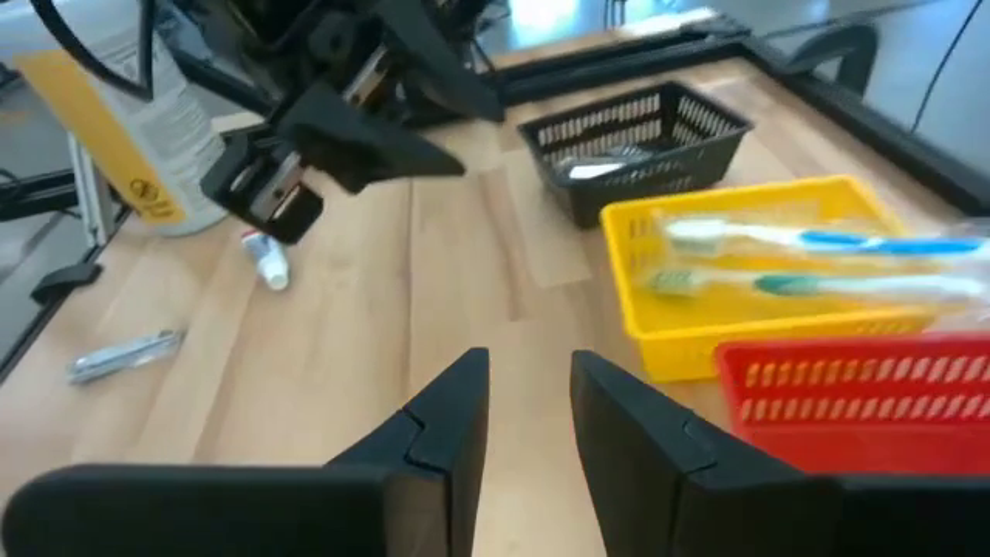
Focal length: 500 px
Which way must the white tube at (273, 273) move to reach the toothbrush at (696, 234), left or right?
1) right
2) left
1
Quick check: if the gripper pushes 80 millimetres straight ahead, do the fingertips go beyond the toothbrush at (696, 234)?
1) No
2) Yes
1
